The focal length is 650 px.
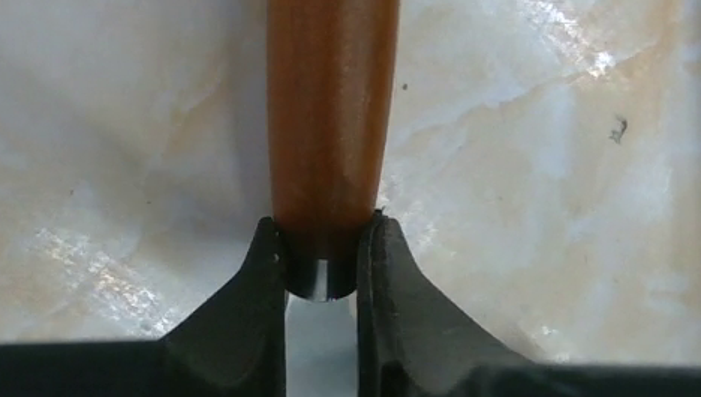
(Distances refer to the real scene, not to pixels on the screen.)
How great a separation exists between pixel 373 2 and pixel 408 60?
0.031m

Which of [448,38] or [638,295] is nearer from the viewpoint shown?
[448,38]

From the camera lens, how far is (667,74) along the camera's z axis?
162mm

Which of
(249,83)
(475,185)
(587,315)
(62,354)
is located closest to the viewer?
(62,354)

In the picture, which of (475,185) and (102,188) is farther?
(475,185)

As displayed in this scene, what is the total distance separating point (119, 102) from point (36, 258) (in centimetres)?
4.0

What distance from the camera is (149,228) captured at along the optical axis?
0.146 meters

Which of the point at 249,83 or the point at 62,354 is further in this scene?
the point at 249,83

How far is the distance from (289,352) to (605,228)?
0.089 meters

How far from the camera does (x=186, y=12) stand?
0.131 m

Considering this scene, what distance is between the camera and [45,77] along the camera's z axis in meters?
0.129

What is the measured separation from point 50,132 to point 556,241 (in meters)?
0.126

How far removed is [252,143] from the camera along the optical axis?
0.475 feet

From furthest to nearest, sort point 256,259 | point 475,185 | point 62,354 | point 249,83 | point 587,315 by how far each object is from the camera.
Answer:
point 587,315 → point 475,185 → point 249,83 → point 256,259 → point 62,354

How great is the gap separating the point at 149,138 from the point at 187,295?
4.0 centimetres

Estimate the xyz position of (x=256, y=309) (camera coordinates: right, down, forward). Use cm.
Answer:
(-1.4, 1.6, 9.6)

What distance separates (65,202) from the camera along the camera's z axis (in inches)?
5.51

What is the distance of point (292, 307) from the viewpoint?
0.162 meters

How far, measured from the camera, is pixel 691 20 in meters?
0.158

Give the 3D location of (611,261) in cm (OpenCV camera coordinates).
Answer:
(7.1, 1.7, 18.0)

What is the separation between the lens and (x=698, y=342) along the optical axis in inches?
7.80

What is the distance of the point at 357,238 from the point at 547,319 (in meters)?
0.073

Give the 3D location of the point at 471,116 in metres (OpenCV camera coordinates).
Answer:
(0.029, -0.020, 0.154)
